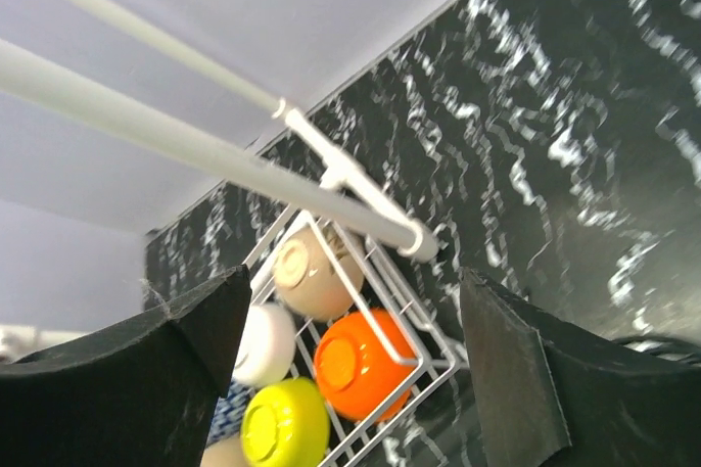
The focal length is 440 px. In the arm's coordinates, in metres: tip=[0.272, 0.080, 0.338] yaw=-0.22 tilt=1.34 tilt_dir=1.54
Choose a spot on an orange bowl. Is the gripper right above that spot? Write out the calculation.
Orange bowl: at (357, 374)
Spot straight below the gripper: (596, 357)
Error right in the image ≈ -0.191 m
Error up in the image ≈ -0.007 m
Image right, in the arm's axes = (cos(yaw), sin(yaw)) = (cos(-0.22), sin(-0.22)) = (0.976, -0.218)
Image up, in the arm's axes = (-sin(yaw), cos(yaw)) = (0.218, 0.976)
Move = error right × image right + error up × image up = -0.191 × (0.976, -0.218) + (-0.007) × (0.218, 0.976) = (-0.188, 0.035) m
Target = tip + move = (0.272, 0.080) + (-0.188, 0.035) = (0.084, 0.115) m
Distance to move = √((-0.188)² + 0.035²) = 0.191 m
Lined up (within 0.02 m)? 0.191 ≥ 0.02, so no
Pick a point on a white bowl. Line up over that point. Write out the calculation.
White bowl: at (267, 349)
Spot straight below the gripper: (596, 357)
Error right in the image ≈ -0.344 m
Error up in the image ≈ 0.031 m
Image right, in the arm's axes = (cos(yaw), sin(yaw)) = (cos(-0.22), sin(-0.22)) = (0.976, -0.218)
Image up, in the arm's axes = (-sin(yaw), cos(yaw)) = (0.218, 0.976)
Move = error right × image right + error up × image up = -0.344 × (0.976, -0.218) + 0.031 × (0.218, 0.976) = (-0.329, 0.105) m
Target = tip + move = (0.272, 0.080) + (-0.329, 0.105) = (-0.057, 0.185) m
Distance to move = √((-0.329)² + 0.105²) = 0.345 m
Lined up before moving (within 0.02 m)? 0.345 ≥ 0.02, so no
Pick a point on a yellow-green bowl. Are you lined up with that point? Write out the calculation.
Yellow-green bowl: at (285, 423)
Spot straight below the gripper: (596, 357)
Error right in the image ≈ -0.298 m
Error up in the image ≈ -0.050 m
Image right, in the arm's axes = (cos(yaw), sin(yaw)) = (cos(-0.22), sin(-0.22)) = (0.976, -0.218)
Image up, in the arm's axes = (-sin(yaw), cos(yaw)) = (0.218, 0.976)
Move = error right × image right + error up × image up = -0.298 × (0.976, -0.218) + (-0.050) × (0.218, 0.976) = (-0.302, 0.016) m
Target = tip + move = (0.272, 0.080) + (-0.302, 0.016) = (-0.030, 0.096) m
Distance to move = √((-0.302)² + 0.016²) = 0.302 m
Lined up (within 0.02 m)? 0.302 ≥ 0.02, so no
